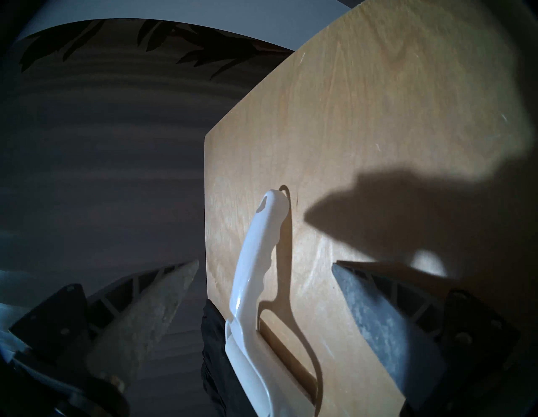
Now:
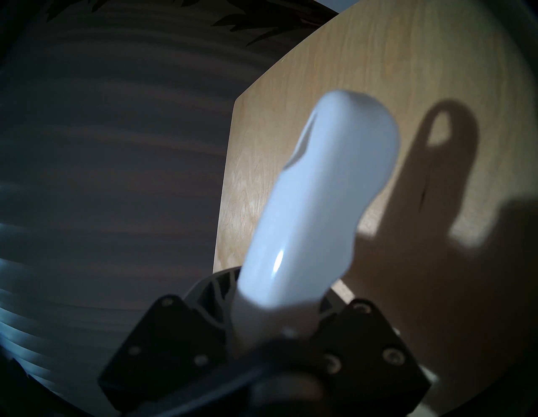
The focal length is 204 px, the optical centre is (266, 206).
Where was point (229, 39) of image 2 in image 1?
[194, 73]
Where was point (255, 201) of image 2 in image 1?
[228, 218]
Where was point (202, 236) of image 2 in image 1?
[193, 257]
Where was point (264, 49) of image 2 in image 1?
[227, 78]
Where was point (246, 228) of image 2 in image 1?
[226, 239]
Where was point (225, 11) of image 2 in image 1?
[187, 47]
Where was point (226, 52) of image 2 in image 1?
[194, 86]
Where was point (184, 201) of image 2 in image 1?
[172, 226]
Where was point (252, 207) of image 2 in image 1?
[227, 222]
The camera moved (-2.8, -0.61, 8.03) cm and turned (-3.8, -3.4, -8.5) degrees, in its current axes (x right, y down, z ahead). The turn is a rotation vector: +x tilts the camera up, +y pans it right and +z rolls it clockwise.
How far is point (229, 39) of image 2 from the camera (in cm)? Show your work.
In image 1: (194, 73)
Lens distortion: too large to triangulate
Estimated depth ≈ 83.9 cm
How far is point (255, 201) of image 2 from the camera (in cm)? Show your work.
In image 1: (228, 218)
Lens distortion: small
With the camera's turn undone = (228, 218) rotated by (3.8, 3.4, 8.5) degrees = (240, 200)
Parallax in x = 240 - 255 = -15 px
Pixels from centre = 240 - 266 = -26 px
Depth = (focal length · move right - pixels from centre · move ahead) / parallax = (204 · (-2.8) - (-26) · 8.03) / (-15) = (-571.2 - (-208.78)) / (-15) = -362.42 / (-15) = 24.2 cm
